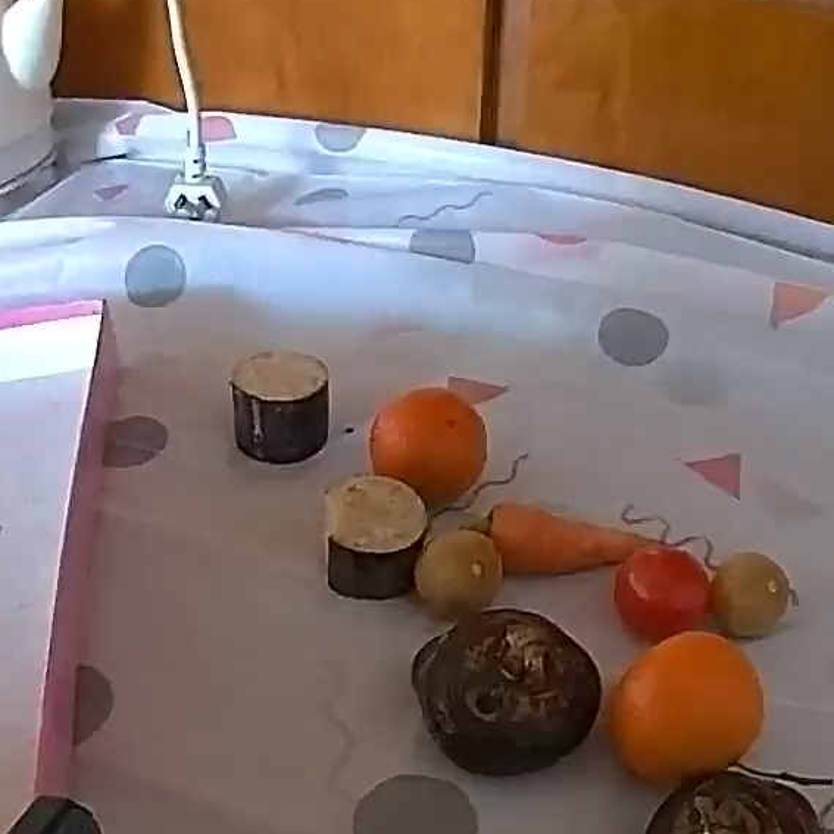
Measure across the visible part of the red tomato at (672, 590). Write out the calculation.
Real span ≈ 3.0 cm
Edge pixels: (613, 604), (711, 581)
Span in the image = √((711 − 613)² + (604 − 581)²) = 101 px
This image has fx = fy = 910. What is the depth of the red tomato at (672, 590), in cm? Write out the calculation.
Depth = focal length × real span / span in the image = 910 × 3.0 / 101 = 27.0 cm
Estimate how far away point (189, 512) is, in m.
0.295
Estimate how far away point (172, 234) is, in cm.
39.4
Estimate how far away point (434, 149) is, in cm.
49.5
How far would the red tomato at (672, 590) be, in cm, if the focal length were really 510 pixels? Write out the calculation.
Depth = focal length × real span / span in the image = 510 × 3.0 / 101 = 15.1 cm
